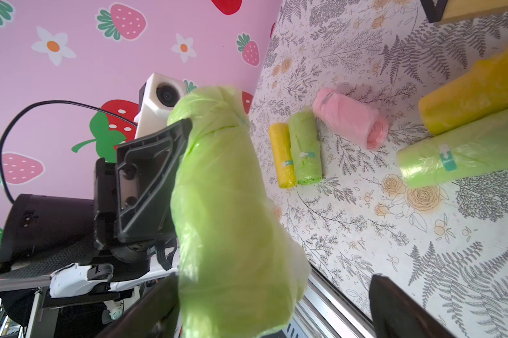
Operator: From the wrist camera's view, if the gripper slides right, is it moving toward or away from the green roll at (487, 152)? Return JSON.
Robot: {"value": "toward"}
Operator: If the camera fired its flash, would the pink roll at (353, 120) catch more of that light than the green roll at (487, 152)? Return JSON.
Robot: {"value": "no"}
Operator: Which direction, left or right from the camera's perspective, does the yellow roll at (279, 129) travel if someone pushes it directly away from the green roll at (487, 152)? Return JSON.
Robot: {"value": "left"}
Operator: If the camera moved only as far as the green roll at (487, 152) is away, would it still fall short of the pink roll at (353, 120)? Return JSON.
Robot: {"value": "yes"}
